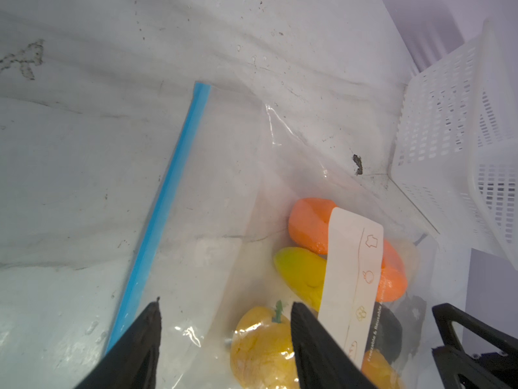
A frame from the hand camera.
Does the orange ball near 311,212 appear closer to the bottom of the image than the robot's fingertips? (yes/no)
No.
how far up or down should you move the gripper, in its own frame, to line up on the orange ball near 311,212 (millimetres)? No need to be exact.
The gripper should go 29 mm down.
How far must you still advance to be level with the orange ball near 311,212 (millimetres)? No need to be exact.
127 mm more.
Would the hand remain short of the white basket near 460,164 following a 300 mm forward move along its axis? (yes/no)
No
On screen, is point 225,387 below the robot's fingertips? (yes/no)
Yes.
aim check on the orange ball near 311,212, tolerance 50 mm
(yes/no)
No
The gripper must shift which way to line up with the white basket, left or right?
Right, that's it.
